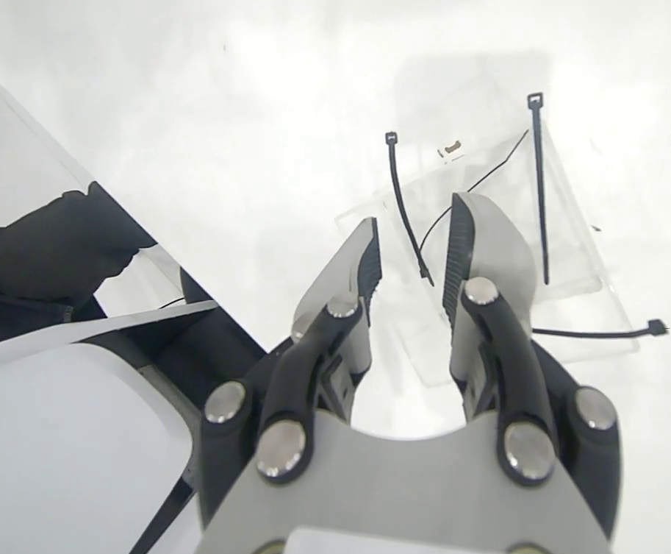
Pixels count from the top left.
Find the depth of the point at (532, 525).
Close to 5.3 cm.
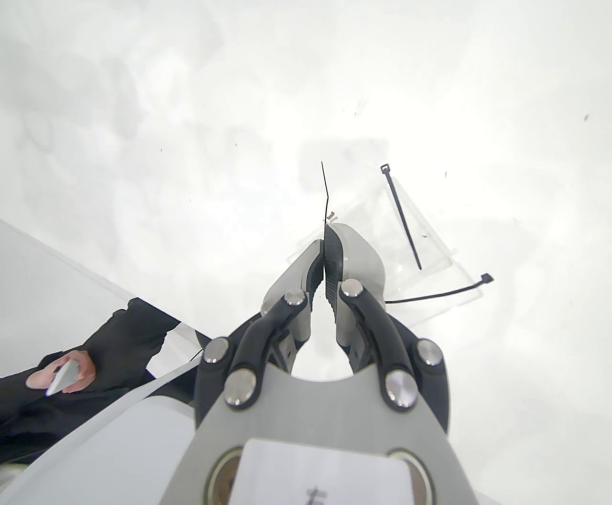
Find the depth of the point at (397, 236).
Close to 17.0 cm.
